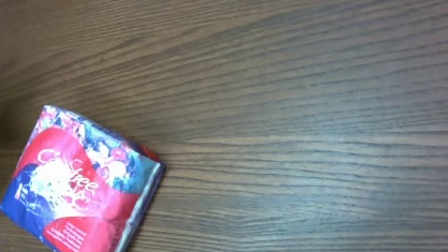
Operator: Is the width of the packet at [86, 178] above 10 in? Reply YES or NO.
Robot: NO.
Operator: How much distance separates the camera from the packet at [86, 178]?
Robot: The distance between the lens and the packet at [86, 178] is 30.8 cm.
